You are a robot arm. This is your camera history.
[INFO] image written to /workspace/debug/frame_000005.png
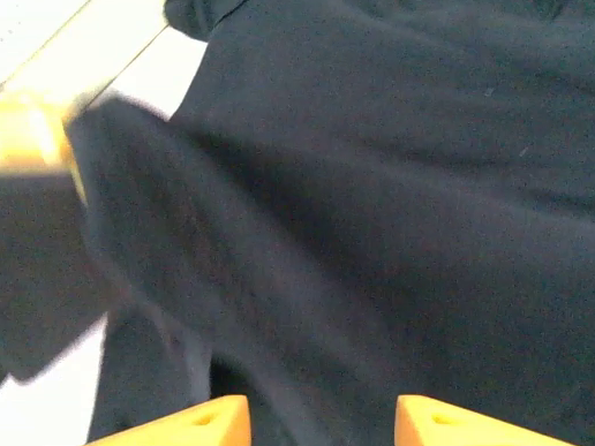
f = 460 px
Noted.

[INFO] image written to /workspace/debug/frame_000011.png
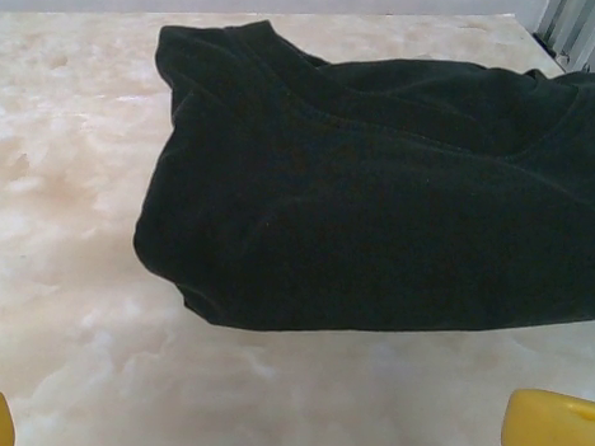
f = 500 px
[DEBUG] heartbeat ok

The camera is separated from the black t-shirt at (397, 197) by 19.8 cm.
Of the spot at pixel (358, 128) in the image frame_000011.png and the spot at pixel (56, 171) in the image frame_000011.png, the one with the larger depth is the spot at pixel (56, 171) in the image frame_000011.png.
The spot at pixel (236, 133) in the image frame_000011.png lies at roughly 20.4 cm from the camera.
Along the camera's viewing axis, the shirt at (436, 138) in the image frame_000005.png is 35.9 cm out.
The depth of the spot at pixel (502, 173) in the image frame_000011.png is 21.0 cm.
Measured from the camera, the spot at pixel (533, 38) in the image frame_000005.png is 38.0 cm away.
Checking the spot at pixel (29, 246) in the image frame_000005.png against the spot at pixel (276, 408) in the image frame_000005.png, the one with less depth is the spot at pixel (29, 246) in the image frame_000005.png.
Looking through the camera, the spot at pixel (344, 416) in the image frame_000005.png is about 27.1 cm away.
